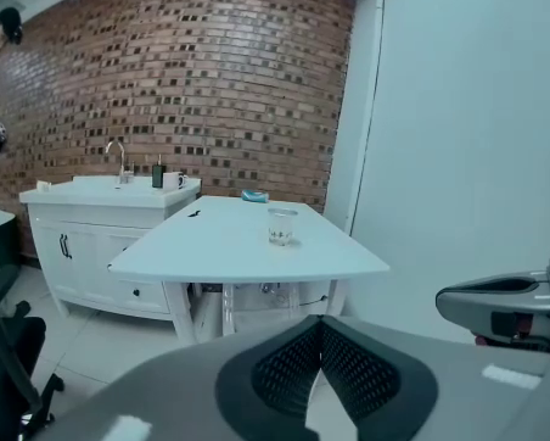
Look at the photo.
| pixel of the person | Not visible. |
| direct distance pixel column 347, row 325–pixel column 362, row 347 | 2.3 cm. |
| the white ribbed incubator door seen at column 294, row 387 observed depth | No white ribbed incubator door in view. |
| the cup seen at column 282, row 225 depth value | 41.4 cm. |
